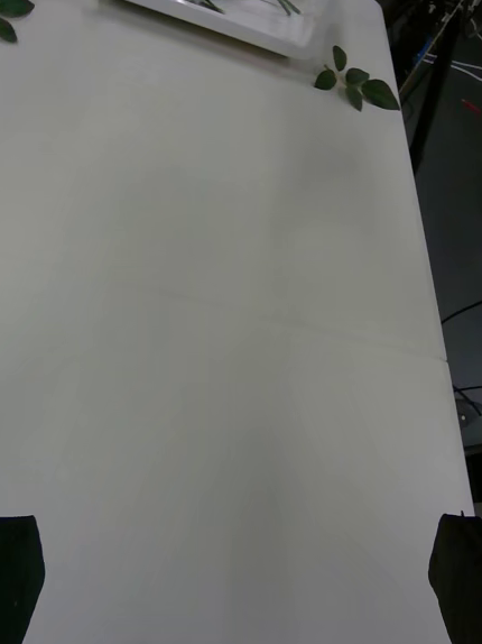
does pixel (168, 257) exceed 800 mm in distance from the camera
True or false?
False.
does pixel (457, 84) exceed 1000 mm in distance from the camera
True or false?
True.
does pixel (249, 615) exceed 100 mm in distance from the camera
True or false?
True.
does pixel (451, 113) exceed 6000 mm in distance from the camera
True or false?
False.
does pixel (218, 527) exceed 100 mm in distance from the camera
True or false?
True.
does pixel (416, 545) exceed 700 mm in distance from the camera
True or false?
False.
